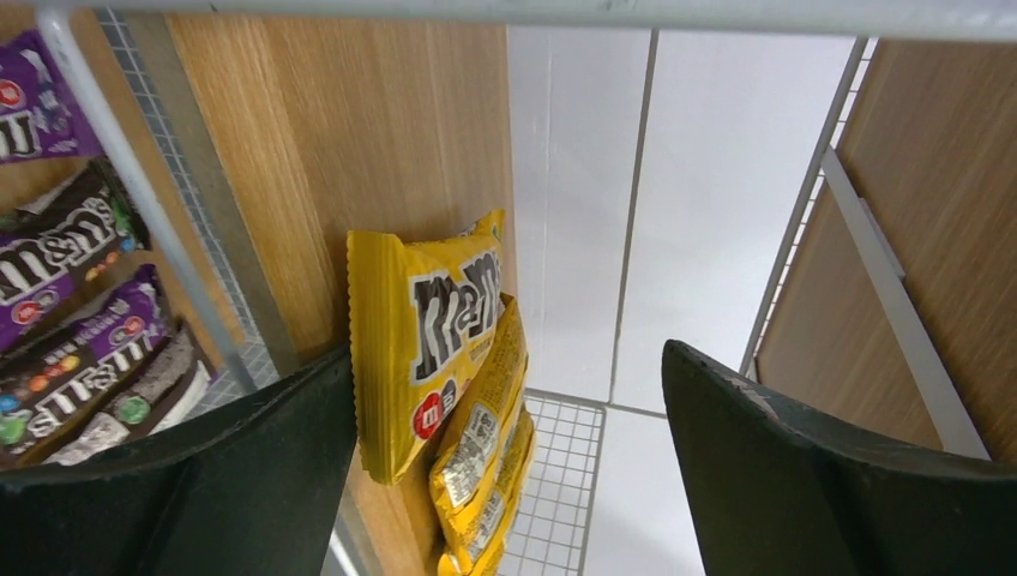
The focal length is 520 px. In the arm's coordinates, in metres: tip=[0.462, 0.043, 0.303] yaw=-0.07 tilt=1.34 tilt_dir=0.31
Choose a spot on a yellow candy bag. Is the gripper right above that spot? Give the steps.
Yellow candy bag: at (425, 285)
Going straight down, the gripper lands at: (509, 354)
Offset right in the picture ≈ -0.004 m
Offset up in the picture ≈ 0.023 m
Picture right, in the arm's axes = (cos(yaw), sin(yaw)) = (cos(-0.07), sin(-0.07)) = (0.998, -0.070)
Picture up, in the arm's axes = (-sin(yaw), cos(yaw)) = (0.070, 0.998)
Move = offset right × picture right + offset up × picture up = -0.004 × (0.998, -0.070) + 0.023 × (0.070, 0.998) = (-0.002, 0.023) m
Target = tip + move = (0.462, 0.043) + (-0.002, 0.023) = (0.460, 0.066) m
Distance to move = √((-0.002)² + 0.023²) = 0.023 m
Lined up (within 0.02 m)? 0.023 ≥ 0.02, so no
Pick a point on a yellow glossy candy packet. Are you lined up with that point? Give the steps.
Yellow glossy candy packet: at (485, 549)
Going straight down, the gripper lands at: (509, 354)
Offset right in the picture ≈ 0.036 m (measured parallel to the ground, though from here the point appears left of the landing spot)
Offset up in the picture ≈ -0.150 m
Picture right, in the arm's axes = (cos(yaw), sin(yaw)) = (cos(-0.07), sin(-0.07)) = (0.998, -0.070)
Picture up, in the arm's axes = (-sin(yaw), cos(yaw)) = (0.070, 0.998)
Move = offset right × picture right + offset up × picture up = 0.036 × (0.998, -0.070) + (-0.150) × (0.070, 0.998) = (0.025, -0.152) m
Target = tip + move = (0.462, 0.043) + (0.025, -0.152) = (0.487, -0.109) m
Distance to move = √(0.025² + (-0.152)²) = 0.154 m
Lined up (within 0.02 m)? 0.154 ≥ 0.02, so no
